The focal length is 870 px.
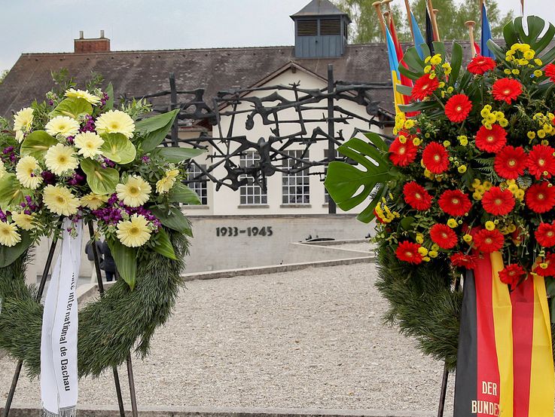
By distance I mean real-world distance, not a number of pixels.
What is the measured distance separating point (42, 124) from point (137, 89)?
97.9ft

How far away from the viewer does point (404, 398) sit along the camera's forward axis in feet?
21.8

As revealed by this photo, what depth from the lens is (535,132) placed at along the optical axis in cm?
410

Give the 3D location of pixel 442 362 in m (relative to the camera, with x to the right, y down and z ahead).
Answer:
(1.51, 1.40, 7.87)

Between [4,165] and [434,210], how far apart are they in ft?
7.63

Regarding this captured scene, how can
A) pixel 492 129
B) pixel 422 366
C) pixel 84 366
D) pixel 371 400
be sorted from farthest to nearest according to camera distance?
1. pixel 422 366
2. pixel 371 400
3. pixel 84 366
4. pixel 492 129

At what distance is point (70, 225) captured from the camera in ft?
15.5

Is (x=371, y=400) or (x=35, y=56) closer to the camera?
(x=371, y=400)

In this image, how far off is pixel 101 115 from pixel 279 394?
3126 mm

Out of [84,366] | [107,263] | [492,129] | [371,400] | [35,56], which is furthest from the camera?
[35,56]

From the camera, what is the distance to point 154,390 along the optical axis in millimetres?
7138

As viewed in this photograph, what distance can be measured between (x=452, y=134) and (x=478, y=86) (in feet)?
0.87

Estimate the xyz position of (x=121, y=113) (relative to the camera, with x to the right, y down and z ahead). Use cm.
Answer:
(-83, -51, 463)

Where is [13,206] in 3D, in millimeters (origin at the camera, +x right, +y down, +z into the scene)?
(-1412, -8, 4658)

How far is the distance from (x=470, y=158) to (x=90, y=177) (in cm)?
194

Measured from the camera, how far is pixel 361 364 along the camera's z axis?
7.97 meters

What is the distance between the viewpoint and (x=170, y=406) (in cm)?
613

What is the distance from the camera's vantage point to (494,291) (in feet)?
14.1

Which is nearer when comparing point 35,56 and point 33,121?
point 33,121

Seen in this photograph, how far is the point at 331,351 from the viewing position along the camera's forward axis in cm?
862

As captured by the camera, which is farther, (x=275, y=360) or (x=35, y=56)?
(x=35, y=56)

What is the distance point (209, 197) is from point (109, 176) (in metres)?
26.4

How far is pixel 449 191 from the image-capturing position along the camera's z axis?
4.14 m
